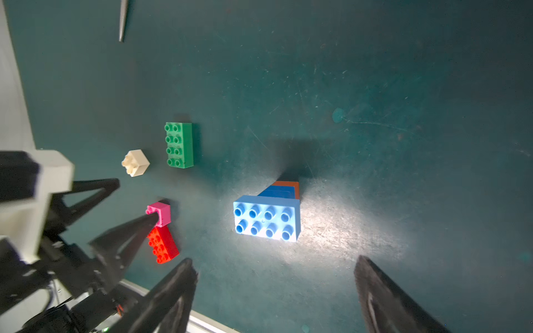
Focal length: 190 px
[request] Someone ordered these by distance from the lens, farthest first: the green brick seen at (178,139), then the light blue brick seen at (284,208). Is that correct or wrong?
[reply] correct
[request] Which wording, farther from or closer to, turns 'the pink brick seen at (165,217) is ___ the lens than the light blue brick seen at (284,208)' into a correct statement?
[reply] farther from
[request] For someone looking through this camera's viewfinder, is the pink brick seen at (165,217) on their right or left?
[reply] left
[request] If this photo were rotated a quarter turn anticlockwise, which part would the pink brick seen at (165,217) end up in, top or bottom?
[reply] bottom
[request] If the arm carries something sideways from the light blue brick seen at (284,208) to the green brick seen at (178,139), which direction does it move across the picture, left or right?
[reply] left
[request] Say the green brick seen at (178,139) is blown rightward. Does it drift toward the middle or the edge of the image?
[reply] the middle
